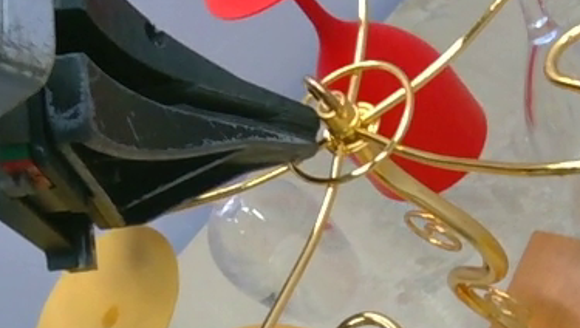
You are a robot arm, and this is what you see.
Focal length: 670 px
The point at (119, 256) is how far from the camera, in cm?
Maybe 26.6 cm.
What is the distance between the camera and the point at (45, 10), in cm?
The depth is 11.9 cm.
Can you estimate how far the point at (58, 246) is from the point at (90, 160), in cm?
Around 5.6 cm, point to point.
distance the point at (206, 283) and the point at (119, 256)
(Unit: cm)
roughly 47.2 cm
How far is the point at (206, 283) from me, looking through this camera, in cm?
Depth: 72.8 cm.
